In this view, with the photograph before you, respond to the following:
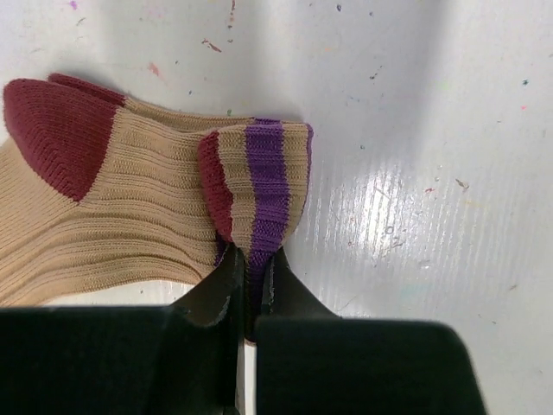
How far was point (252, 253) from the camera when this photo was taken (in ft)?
0.41

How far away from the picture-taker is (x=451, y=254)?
15.8 cm

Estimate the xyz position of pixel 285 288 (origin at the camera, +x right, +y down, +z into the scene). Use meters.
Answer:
(0.003, 0.021, 0.093)

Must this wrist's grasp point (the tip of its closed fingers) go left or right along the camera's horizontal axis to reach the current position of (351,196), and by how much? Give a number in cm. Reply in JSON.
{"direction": "right", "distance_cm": 4.1}

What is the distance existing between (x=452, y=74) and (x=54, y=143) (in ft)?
0.53

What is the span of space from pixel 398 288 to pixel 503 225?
5.5cm

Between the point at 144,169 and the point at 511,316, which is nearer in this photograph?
the point at 144,169

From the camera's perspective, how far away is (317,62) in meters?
0.14

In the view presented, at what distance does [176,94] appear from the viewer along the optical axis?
14.8 centimetres

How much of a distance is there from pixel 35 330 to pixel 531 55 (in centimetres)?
18.1

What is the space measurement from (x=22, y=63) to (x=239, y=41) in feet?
0.32

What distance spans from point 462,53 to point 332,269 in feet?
0.36

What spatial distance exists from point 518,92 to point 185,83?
14.1cm

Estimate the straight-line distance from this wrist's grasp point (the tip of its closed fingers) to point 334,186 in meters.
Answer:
0.04

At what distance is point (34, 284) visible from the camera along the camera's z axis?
15.2 centimetres

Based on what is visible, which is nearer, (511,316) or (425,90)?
(425,90)

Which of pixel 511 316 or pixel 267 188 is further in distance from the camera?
pixel 511 316

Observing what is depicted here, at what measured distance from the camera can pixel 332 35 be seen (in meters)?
0.14

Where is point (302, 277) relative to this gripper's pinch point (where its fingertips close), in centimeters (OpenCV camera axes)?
(1.9, 1.6, 1.6)

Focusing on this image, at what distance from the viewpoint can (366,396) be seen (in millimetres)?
29

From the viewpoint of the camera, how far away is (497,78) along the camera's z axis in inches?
5.48

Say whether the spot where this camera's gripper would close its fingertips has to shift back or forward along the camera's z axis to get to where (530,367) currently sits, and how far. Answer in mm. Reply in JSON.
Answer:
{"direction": "forward", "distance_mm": 21}

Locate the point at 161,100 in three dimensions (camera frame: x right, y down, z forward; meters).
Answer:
(-0.050, -0.048, 0.149)

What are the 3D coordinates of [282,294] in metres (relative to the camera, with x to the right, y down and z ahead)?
(0.002, 0.022, 0.088)

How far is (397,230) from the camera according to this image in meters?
0.16
